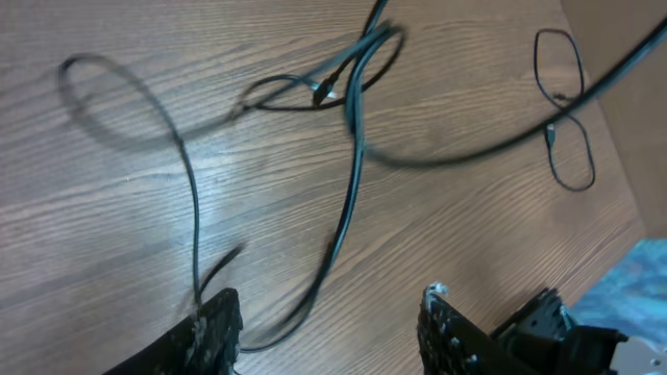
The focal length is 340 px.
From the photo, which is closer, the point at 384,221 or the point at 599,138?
the point at 384,221

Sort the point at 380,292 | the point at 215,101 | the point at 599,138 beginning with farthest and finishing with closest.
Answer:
the point at 599,138, the point at 380,292, the point at 215,101

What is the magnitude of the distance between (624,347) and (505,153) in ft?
1.098

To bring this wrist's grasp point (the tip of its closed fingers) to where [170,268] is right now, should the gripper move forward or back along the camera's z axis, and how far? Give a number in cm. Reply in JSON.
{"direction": "forward", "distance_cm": 23.8}

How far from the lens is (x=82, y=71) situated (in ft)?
1.073

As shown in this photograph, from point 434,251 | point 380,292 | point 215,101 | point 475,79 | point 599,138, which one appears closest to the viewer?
point 215,101

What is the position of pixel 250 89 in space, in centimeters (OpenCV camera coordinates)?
(-10.0, -11.7, 40.1)

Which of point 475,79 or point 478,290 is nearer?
point 478,290

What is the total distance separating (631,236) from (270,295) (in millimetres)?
808

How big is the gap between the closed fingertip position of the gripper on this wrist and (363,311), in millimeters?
347

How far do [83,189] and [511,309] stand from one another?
1.944 ft

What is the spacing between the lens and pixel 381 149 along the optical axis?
0.473 metres

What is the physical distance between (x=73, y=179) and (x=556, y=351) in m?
0.543

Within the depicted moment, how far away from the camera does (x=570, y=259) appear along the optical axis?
626 mm

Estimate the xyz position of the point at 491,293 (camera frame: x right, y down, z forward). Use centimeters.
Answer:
(24.2, 16.3, 52.1)

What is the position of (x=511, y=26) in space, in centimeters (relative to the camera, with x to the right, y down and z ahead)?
(35.0, -32.1, 66.7)

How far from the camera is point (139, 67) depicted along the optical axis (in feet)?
1.149

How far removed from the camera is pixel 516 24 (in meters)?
0.676

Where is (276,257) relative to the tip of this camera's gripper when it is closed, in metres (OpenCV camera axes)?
(-0.064, 0.045, 0.287)

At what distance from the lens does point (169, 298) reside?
328mm

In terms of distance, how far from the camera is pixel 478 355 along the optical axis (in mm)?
61

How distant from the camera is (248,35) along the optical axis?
41.2 cm

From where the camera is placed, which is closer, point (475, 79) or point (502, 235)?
point (502, 235)

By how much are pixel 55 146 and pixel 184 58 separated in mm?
153

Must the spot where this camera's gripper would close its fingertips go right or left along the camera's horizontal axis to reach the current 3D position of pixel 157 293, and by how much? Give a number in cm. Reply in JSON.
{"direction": "left", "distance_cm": 16.9}

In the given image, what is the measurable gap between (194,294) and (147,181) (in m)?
0.122

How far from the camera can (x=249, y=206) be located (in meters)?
0.377
